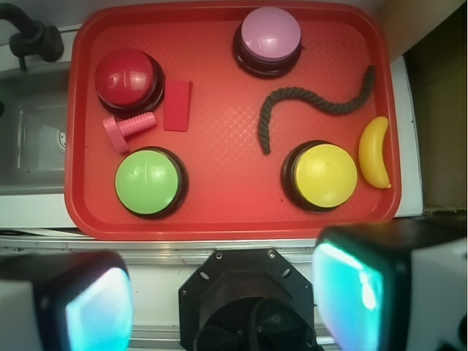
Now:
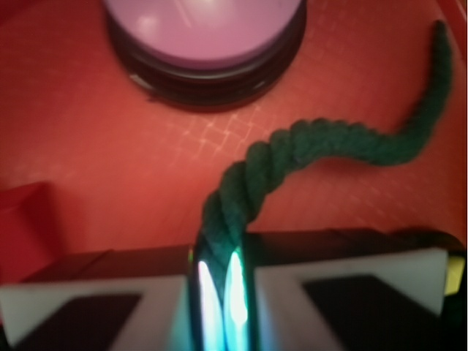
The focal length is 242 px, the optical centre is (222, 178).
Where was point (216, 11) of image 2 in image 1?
[270, 44]
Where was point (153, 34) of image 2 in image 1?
[251, 45]
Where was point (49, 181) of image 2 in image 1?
[193, 83]
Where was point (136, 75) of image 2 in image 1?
[238, 57]
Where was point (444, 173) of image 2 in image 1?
[344, 128]
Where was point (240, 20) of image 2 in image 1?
[276, 49]
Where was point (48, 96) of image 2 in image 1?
[203, 54]
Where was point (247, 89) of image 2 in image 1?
[273, 72]
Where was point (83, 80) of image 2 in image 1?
[217, 53]
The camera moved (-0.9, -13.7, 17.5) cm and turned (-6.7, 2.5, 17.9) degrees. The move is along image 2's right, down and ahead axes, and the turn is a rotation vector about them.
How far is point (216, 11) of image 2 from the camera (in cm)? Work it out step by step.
Match in image 1: (270, 44)
Lens distortion: too large to triangulate
Depth ≈ 7.5 cm
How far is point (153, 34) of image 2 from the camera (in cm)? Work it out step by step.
Match in image 1: (251, 45)
Lens distortion: too large to triangulate
Depth ≈ 7.7 cm
